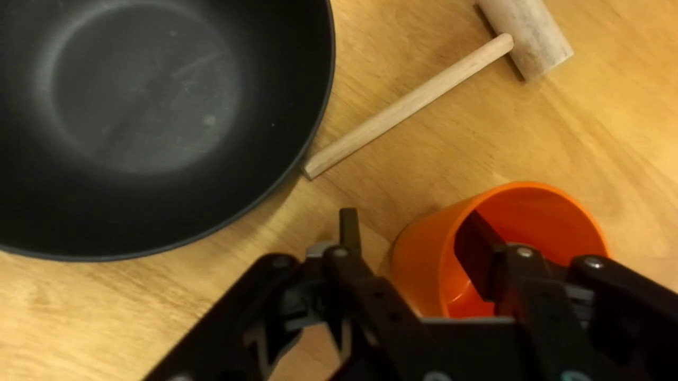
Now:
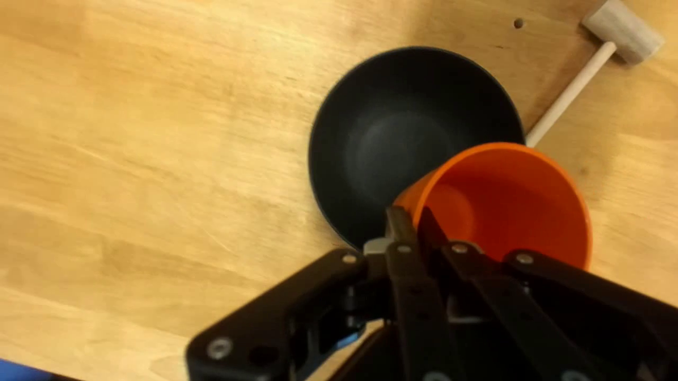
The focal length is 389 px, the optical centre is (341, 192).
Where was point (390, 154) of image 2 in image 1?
[134, 70]
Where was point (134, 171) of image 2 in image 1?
out of view
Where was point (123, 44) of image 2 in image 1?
out of view
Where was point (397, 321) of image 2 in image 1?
on the gripper
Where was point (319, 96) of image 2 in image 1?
out of view
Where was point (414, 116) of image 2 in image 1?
[198, 26]
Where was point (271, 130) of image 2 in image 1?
out of view
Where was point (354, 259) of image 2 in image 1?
on the gripper
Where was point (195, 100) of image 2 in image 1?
out of view
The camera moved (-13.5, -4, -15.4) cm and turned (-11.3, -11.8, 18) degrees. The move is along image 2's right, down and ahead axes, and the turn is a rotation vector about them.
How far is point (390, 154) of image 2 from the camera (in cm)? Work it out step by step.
Same point in image 1: (134, 70)
Lens distortion: small
Corrected for the turn = (134, 70) rotated by (11.3, 11.8, -18) degrees = (180, 55)
Shift in x = 180 − 390 = -210 px
Pixels from centre = 180 − 341 = -161 px
Depth = (focal length × move right − pixels from centre × move ahead) ÷ shift = (389 × (-13.5) − (-161) × (-15.4)) ÷ (-210) = (-5251.5 − 2479.4) ÷ (-210) = -7730.9 ÷ (-210) = 36.8 cm
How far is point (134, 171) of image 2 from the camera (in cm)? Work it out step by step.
Same point in image 1: out of view, so can't triangulate
Depth by eye ≈ 38.0 cm
